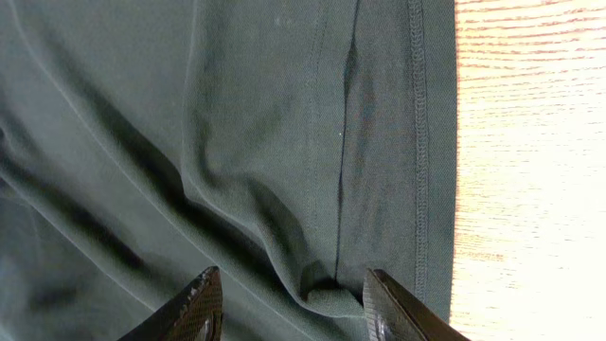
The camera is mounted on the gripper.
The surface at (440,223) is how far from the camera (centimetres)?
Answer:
About 16.1 centimetres from the camera.
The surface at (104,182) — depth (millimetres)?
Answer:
The depth is 244 millimetres.
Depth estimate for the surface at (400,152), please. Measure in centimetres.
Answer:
That's 16.1 centimetres.
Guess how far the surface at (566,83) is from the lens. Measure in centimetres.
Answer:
13.1 centimetres or so.
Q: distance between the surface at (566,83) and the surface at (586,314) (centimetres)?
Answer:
Around 10.9 centimetres, point to point.
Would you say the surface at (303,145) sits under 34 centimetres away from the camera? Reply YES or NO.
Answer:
YES
